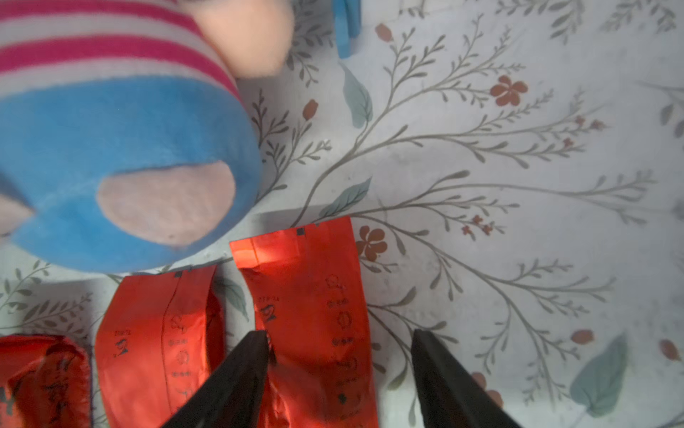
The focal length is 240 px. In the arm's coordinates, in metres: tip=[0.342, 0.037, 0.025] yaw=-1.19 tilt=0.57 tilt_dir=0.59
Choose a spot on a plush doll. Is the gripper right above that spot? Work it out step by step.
Plush doll: at (129, 129)
Spot straight below the gripper: (345, 329)
Gap right in the image ≈ -0.048 m
Gap up in the image ≈ 0.066 m
Image right, in the arm's axes = (cos(yaw), sin(yaw)) = (cos(-1.19), sin(-1.19)) = (0.372, -0.928)
Image up, in the arm's axes = (-sin(yaw), cos(yaw)) = (0.928, 0.372)
Move = gap right × image right + gap up × image up = -0.048 × (0.372, -0.928) + 0.066 × (0.928, 0.372) = (0.043, 0.069) m
New position = tip + move = (0.342, 0.037) + (0.043, 0.069) = (0.385, 0.106) m
Length of the move = √(0.043² + 0.069²) = 0.081 m
Lined up (within 0.02 m)? 0.081 ≥ 0.02, so no
